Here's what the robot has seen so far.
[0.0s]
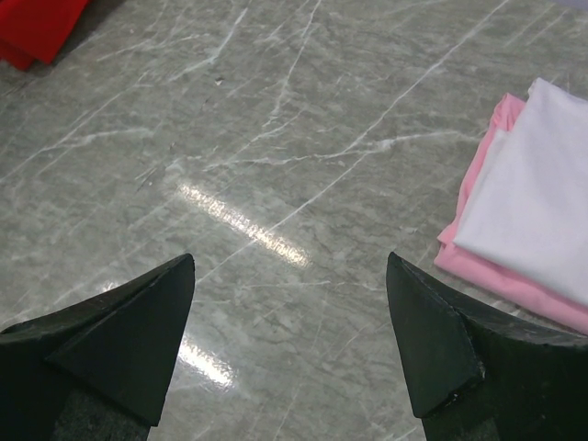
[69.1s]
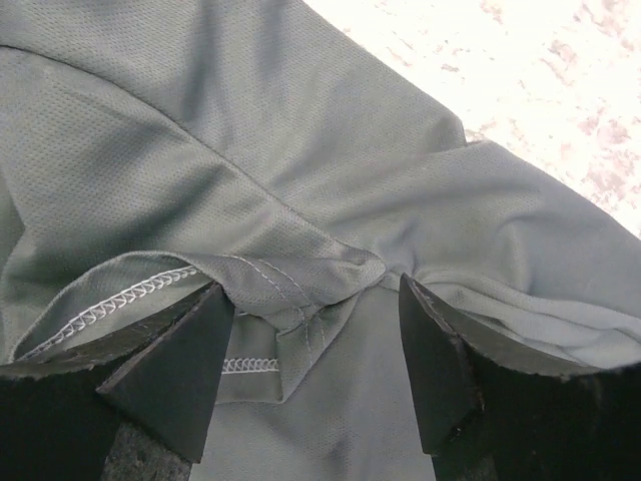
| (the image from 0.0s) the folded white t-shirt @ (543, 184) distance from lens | 0.323 m |
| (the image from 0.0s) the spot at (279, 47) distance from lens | 0.477 m |
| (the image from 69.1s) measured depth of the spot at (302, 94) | 0.176 m |
